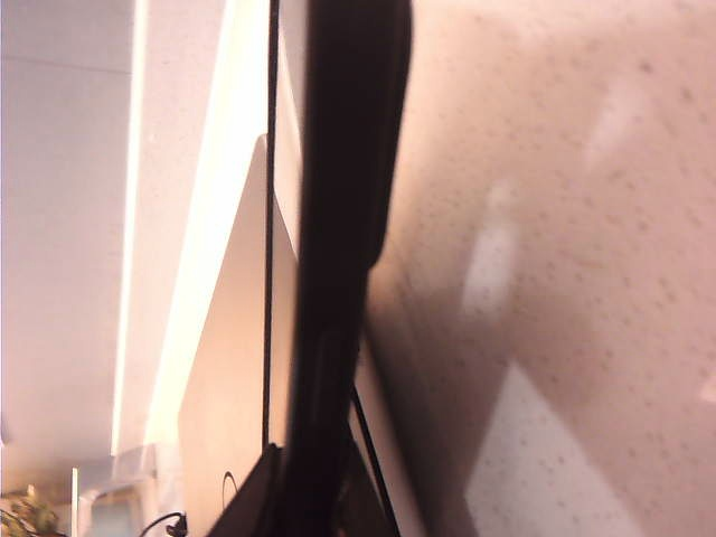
What's the distance to the point at column 103, row 313 from the camera position, in inches? Round it.
23 inches

Camera-to-point at column 604, row 18 range, in inches? Round it.
3 inches

What's the camera's distance to the point at column 608, row 86, in inches? Round it.
3 inches

The point at column 196, row 138 and the point at column 631, row 35: which one is nearer to the camera?
the point at column 631, row 35

Say the depth of the point at column 66, row 175. Answer in inches. Round it.
17 inches

How much distance separates the camera from the point at column 17, row 133, in inches? Round it.
15 inches

